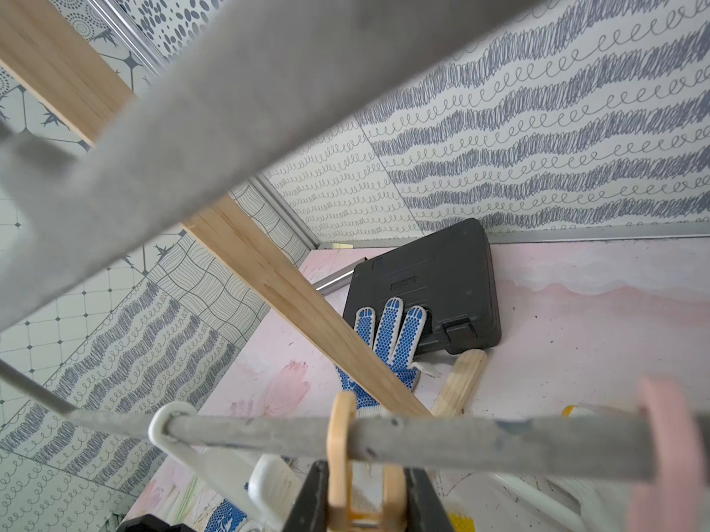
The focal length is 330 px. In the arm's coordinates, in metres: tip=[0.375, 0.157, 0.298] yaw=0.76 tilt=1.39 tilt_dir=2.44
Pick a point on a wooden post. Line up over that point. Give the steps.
Wooden post: at (22, 31)
Going straight down, the gripper lands at: (363, 477)
Gap right in the image ≈ -0.056 m
Gap up in the image ≈ 0.101 m
Image right, in the arm's axes = (cos(yaw), sin(yaw)) = (cos(0.76), sin(0.76)) = (0.725, 0.689)
Image up, in the arm's axes = (-sin(yaw), cos(yaw)) = (-0.689, 0.725)
Move = gap right * image right + gap up * image up = -0.056 * (0.725, 0.689) + 0.101 * (-0.689, 0.725) = (-0.110, 0.035) m
Target = tip + move = (0.375, 0.157) + (-0.110, 0.035) = (0.265, 0.192) m
Distance to move = sqrt((-0.110)^2 + 0.035^2) = 0.115 m
Already lined up (within 0.02 m)? 0.115 >= 0.02, so no
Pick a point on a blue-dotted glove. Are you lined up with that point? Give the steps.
Blue-dotted glove: at (396, 343)
Going straight down, the gripper lands at: (363, 477)
Gap right in the image ≈ -0.082 m, after correcting for the viewing angle (in raw pixels, the point is right of the landing spot)
Gap up in the image ≈ 0.264 m
Image right, in the arm's axes = (cos(yaw), sin(yaw)) = (cos(0.76), sin(0.76)) = (0.725, 0.689)
Image up, in the arm's axes = (-sin(yaw), cos(yaw)) = (-0.689, 0.725)
Move = gap right * image right + gap up * image up = -0.082 * (0.725, 0.689) + 0.264 * (-0.689, 0.725) = (-0.241, 0.135) m
Target = tip + move = (0.375, 0.157) + (-0.241, 0.135) = (0.134, 0.292) m
Distance to move = sqrt((-0.241)^2 + 0.135^2) = 0.276 m
Lined up (within 0.02 m)? 0.276 >= 0.02, so no
